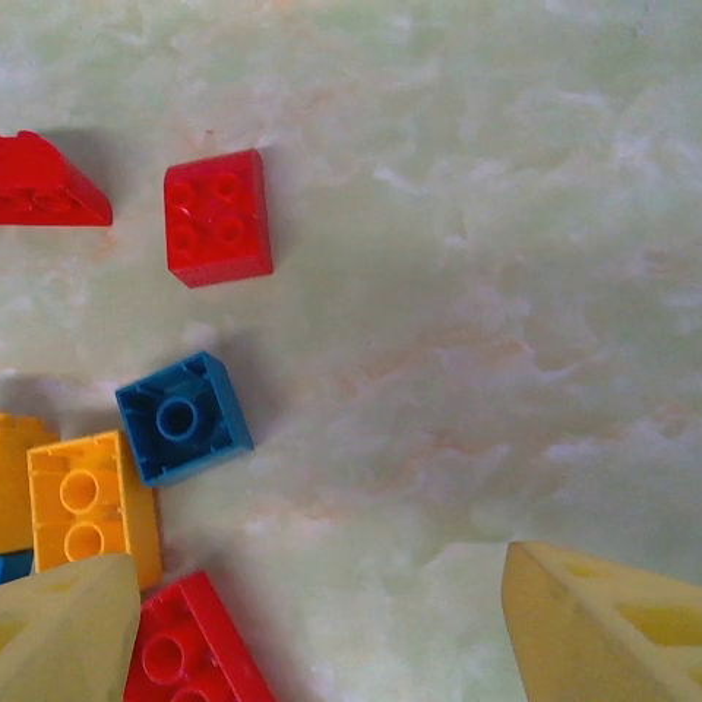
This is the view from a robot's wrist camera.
Q1. What sign is the red square brick located at column 218, row 218's horizontal offset from centre if rightward counts as positive, negative or positive?
A) positive
B) negative
A1. B

Q2. Which side should I shove the red arched brick located at column 6, row 179 from, left or right, so it slides out of the frame across the more distant side edge?
A) left
B) right
A2. A

Q3. If you average the pixel positions of the red square brick located at column 218, row 218 and the red arched brick located at column 6, row 179, is the result to the right or left of the red arched brick located at column 6, row 179?
A) right
B) left
A3. A

Q4. I want to add a text label beside the upturned blue brick located at column 183, row 419 on its side facing the gripper. Should it go to the left or right of the upturned blue brick located at column 183, row 419?
A) right
B) left
A4. A

Q5. Panning which way, right or left, would be sensible if you want the upturned blue brick located at column 183, row 419 centred in the shot?
A) right
B) left
A5. B

